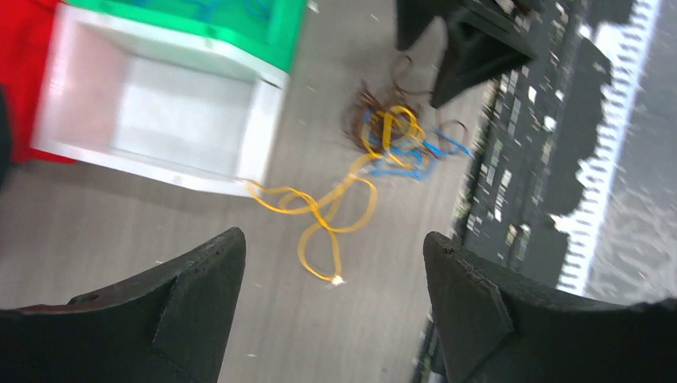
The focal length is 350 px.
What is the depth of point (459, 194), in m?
0.35
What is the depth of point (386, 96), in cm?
34.6
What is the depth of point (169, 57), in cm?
32.6
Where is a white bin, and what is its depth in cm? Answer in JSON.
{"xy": [160, 105], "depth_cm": 35.3}
